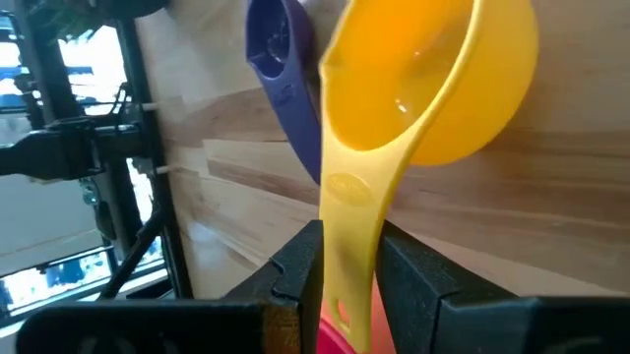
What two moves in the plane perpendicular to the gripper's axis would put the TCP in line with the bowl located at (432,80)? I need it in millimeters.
You'd move 34 mm right and 48 mm up.

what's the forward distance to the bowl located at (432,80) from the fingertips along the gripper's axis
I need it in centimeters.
It's 3.6 cm.

